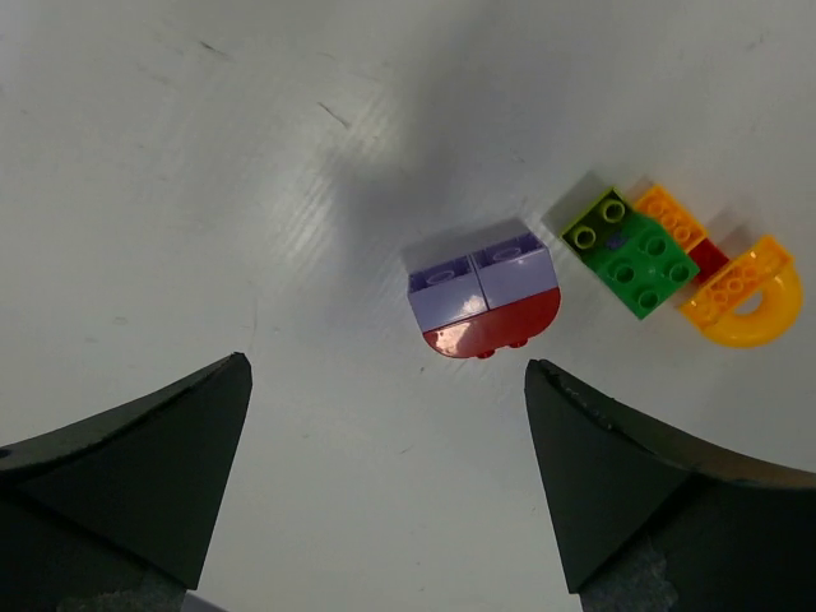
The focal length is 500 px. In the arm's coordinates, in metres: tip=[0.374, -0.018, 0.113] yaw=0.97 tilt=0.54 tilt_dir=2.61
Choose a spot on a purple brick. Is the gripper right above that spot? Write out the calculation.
Purple brick: pixel (514, 268)
Spot straight below the gripper: (405, 277)
Gap right in the picture ≈ 0.048 m
Gap up in the picture ≈ 0.012 m
Picture right, in the arm's axes = (cos(yaw), sin(yaw)) = (cos(0.97), sin(0.97)) = (0.565, 0.825)
Picture up, in the arm's axes = (-sin(yaw), cos(yaw)) = (-0.825, 0.565)
Move = gap right · picture right + gap up · picture up = 0.048 · (0.565, 0.825) + 0.012 · (-0.825, 0.565) = (0.017, 0.046) m
New position = tip + move = (0.374, -0.018) + (0.017, 0.046) = (0.391, 0.028) m
Length of the move = √(0.017² + 0.046²) = 0.049 m
Lined up (within 0.02 m)? 0.049 ≥ 0.02, so no
